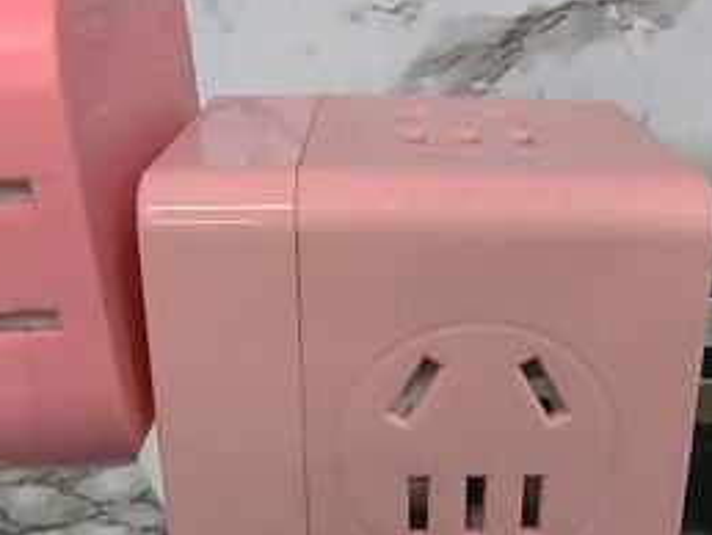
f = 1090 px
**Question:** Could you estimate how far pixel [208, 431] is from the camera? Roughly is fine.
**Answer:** Approximately 11 cm.

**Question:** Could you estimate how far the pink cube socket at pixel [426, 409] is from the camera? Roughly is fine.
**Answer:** Approximately 11 cm.

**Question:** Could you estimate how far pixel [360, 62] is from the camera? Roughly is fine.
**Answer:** Approximately 40 cm.

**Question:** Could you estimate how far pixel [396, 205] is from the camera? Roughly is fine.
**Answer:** Approximately 11 cm.

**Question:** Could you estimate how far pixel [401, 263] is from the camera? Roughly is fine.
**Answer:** Approximately 11 cm.

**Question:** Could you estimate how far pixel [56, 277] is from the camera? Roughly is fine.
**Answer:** Approximately 11 cm.

